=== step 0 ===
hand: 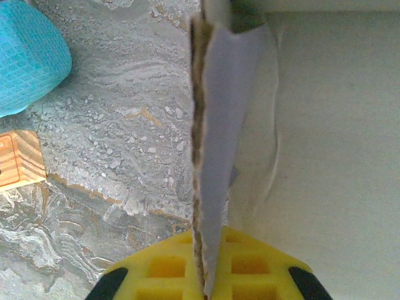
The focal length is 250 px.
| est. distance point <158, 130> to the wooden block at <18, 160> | 7.6 centimeters |
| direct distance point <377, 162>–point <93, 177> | 14.2 centimeters |
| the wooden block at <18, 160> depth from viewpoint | 12.9 centimeters |
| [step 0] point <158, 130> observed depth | 12.8 centimeters |
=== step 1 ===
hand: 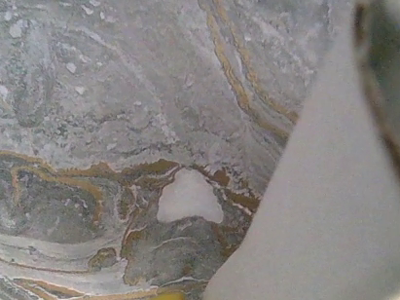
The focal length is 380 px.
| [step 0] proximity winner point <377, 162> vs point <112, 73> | point <377, 162> |
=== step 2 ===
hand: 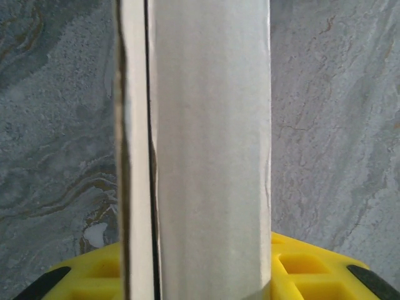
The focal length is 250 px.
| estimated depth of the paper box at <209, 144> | 5.8 centimeters |
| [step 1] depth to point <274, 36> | 12.2 centimeters |
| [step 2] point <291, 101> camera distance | 18.2 centimeters |
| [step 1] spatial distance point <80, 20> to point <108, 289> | 8.4 centimeters |
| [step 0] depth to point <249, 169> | 11.9 centimeters |
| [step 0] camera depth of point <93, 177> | 13.6 centimeters |
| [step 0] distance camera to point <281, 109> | 11.6 centimeters |
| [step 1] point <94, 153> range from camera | 11.7 centimeters |
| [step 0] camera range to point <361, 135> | 11.0 centimeters |
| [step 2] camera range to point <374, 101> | 17.9 centimeters |
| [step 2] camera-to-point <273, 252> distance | 7.0 centimeters |
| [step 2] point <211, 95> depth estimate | 5.8 centimeters |
